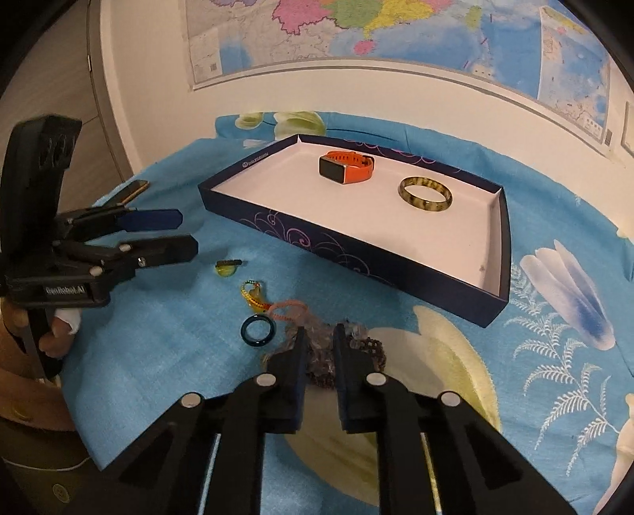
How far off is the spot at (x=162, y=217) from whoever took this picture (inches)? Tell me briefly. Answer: 6.8 inches from the camera.
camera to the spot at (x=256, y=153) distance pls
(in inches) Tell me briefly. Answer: Approximately 11.1 inches.
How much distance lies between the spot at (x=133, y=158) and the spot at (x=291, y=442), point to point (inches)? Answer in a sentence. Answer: The distance is about 57.3 inches.
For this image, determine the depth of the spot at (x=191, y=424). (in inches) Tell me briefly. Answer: 2.1 inches, roughly.
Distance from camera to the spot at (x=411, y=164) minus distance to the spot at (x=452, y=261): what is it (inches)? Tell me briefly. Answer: Close to 3.4 inches.
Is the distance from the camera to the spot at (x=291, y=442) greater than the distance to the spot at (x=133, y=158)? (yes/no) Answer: no
